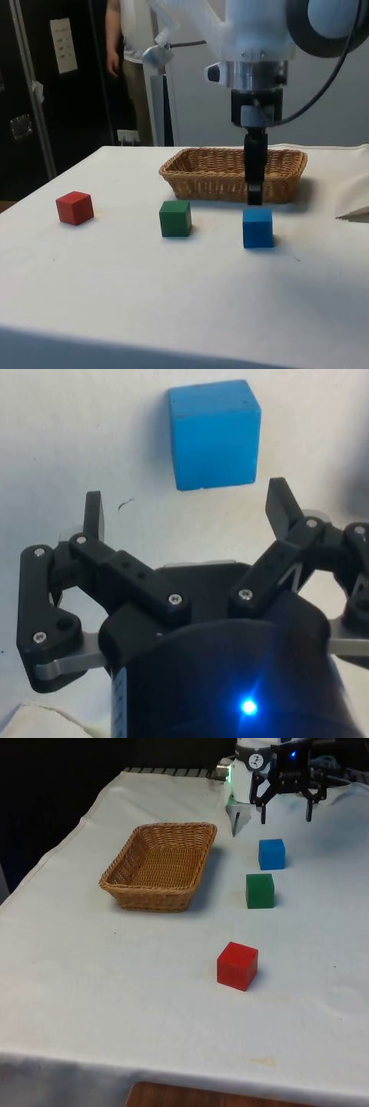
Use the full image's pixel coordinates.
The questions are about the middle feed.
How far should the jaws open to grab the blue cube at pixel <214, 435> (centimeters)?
5.2 centimetres

